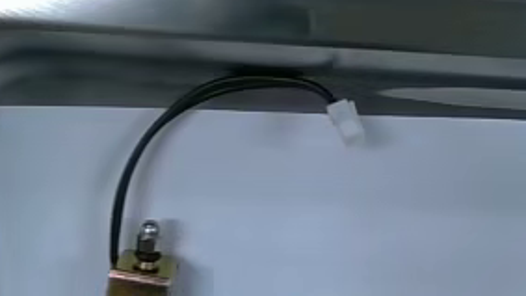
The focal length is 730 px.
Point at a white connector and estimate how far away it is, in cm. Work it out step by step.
Position in the image: (344, 116)
Edge pixels: (336, 100), (357, 142)
Apparent size = √((357 - 336)² + (142 - 100)²) = 47 px
Actual size ≈ 1.1 cm
Depth = focal length × actual size / apparent size = 730 × 1.1 / 47 = 17.1 cm
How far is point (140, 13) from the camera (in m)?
0.132
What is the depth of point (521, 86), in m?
0.162
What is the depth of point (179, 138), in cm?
16.5
